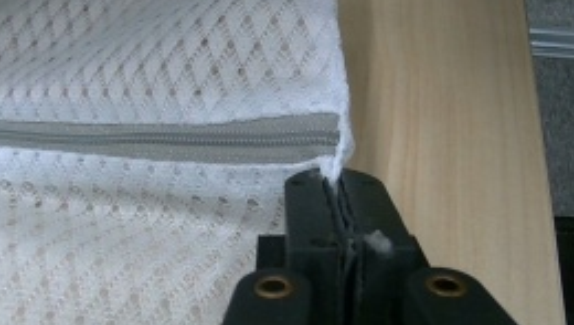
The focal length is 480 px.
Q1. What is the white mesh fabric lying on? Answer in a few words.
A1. a light wooden tabletop

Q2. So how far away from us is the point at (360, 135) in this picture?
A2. 0.143 meters

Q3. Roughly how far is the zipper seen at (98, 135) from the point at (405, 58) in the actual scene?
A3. 0.102 meters

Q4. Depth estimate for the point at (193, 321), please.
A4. 0.096 meters

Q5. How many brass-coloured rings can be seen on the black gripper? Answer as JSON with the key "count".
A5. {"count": 2}

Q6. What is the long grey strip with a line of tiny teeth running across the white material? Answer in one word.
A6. zipper

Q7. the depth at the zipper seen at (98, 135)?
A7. 0.133 meters

